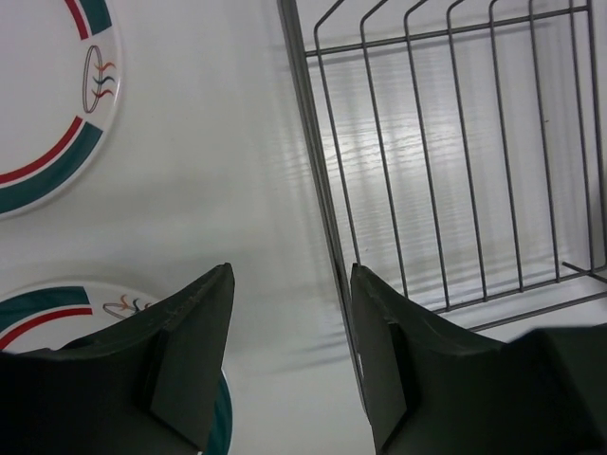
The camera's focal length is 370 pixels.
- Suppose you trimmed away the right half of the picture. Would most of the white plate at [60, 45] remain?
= yes
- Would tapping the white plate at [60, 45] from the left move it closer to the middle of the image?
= yes
